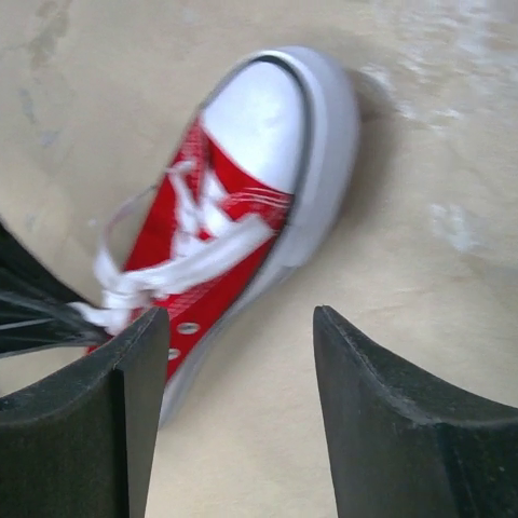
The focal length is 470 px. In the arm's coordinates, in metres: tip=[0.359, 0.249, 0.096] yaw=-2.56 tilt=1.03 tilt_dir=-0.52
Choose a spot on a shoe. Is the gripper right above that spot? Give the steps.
Shoe: at (247, 193)
Going straight down, the gripper lands at: (351, 296)
Gap right in the image ~ -0.025 m
Gap up in the image ~ 0.044 m
Image right, in the arm's axes = (cos(yaw), sin(yaw)) = (cos(-2.56), sin(-2.56)) = (-0.836, -0.549)
Image up, in the arm's axes = (-sin(yaw), cos(yaw)) = (0.549, -0.836)
Move = gap right * image right + gap up * image up = -0.025 * (-0.836, -0.549) + 0.044 * (0.549, -0.836) = (0.045, -0.023) m
Target = tip + move = (0.359, 0.249) + (0.045, -0.023) = (0.404, 0.226) m
Length of the move = sqrt(0.045**2 + (-0.023)**2) = 0.051 m
Lined up (within 0.02 m)? 0.051 >= 0.02, so no
